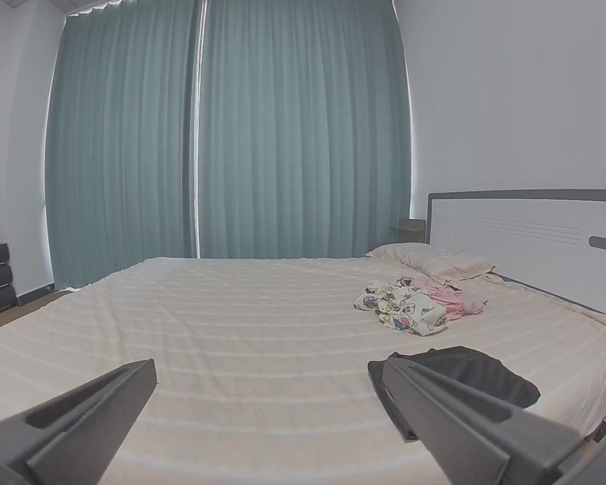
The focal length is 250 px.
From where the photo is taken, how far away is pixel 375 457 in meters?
0.30

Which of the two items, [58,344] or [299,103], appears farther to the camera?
[299,103]

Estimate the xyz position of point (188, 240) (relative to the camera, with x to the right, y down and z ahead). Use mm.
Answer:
(-909, -19, 1865)

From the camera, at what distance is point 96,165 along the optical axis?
1.65m

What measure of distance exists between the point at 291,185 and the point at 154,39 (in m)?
1.80

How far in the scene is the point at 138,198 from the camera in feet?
5.75

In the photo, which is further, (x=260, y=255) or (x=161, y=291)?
(x=260, y=255)

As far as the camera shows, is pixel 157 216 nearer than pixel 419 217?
Yes

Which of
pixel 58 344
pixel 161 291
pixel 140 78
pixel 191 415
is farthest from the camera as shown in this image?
pixel 140 78

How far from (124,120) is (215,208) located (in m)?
1.11

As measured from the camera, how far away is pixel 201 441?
11.76 inches

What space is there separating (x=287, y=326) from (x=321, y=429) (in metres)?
0.38

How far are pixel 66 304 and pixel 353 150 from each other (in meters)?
2.07

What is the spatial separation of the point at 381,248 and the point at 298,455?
5.060 ft

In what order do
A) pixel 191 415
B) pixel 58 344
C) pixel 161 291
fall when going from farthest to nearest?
pixel 161 291, pixel 58 344, pixel 191 415

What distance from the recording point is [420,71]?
171.6cm

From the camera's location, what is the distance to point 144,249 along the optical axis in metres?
1.83

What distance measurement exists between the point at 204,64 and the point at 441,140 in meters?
1.91

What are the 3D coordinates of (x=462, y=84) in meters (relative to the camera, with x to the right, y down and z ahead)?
(1.039, -0.982, 1.304)

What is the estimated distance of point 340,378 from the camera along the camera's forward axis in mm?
491

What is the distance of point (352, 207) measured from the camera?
6.698ft

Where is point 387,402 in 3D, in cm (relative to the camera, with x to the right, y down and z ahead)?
(15.9, 28.5, 40.0)

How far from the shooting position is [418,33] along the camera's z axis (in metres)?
1.62
